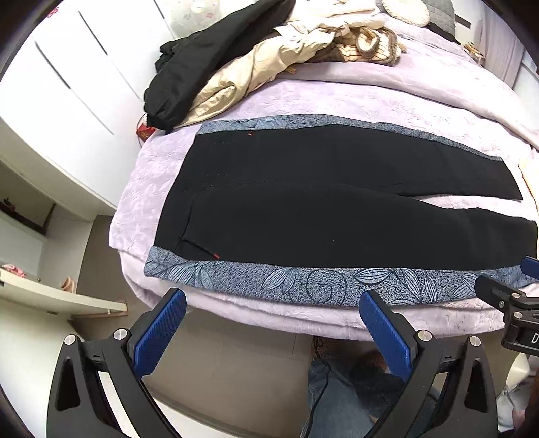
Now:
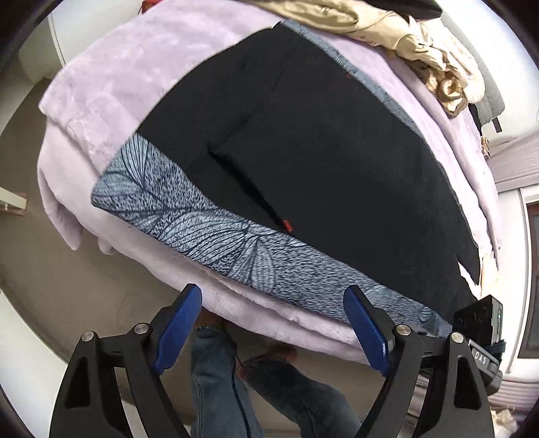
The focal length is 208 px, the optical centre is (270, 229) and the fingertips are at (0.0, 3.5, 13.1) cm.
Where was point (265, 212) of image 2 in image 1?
[206, 254]
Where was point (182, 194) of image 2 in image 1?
[173, 261]
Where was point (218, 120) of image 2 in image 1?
[180, 224]
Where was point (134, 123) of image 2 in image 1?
[152, 240]
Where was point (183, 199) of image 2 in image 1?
[173, 263]
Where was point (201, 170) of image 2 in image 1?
[179, 248]
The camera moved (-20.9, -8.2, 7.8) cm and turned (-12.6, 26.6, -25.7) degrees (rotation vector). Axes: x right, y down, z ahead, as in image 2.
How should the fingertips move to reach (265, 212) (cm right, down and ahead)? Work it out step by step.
Match in image 1: (206, 254)
Lens distortion: small
With the camera's turn undone = (206, 254) rotated by (12.6, -26.6, 25.7) degrees = (78, 142)
Shift in x = 78 − 265 = -187 px
Pixels from centre = 78 − 270 = -192 px
Depth = (focal length × move right − pixels from centre × move ahead) ÷ shift = (208 × (-20.9) − (-192) × 7.8) ÷ (-187) = (-4347.2 − (-1497.6)) ÷ (-187) = -2849.6 ÷ (-187) = 15.2 cm
Right of the camera = (x − centre x) × depth ÷ focal length = (265 − 270) × 15.2 ÷ 208 = -0.4 cm
Down from the camera = (y − centre y) × depth ÷ focal length = (212 − 229) × 15.2 ÷ 208 = -1.2 cm
Offset = (right, down, depth) − fingertips = (-0.4, -1.2, 15.2) − (0.0, 3.5, 13.1) = (-0.4, -4.7, 2.1) cm
Is that point where the fingertips would close? no
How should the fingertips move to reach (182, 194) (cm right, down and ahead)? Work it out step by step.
Match in image 1: (173, 261)
Lens distortion: too large to triangulate
Depth ≈ 12.0 cm
Right of the camera ≈ -5.5 cm
Down from the camera ≈ -2.1 cm
Offset = (right, down, depth) − fingertips = (-5.5, -2.1, 12.0) − (0.0, 3.5, 13.1) = (-5.5, -5.6, -1.1) cm
Is that point where the fingertips would close? no
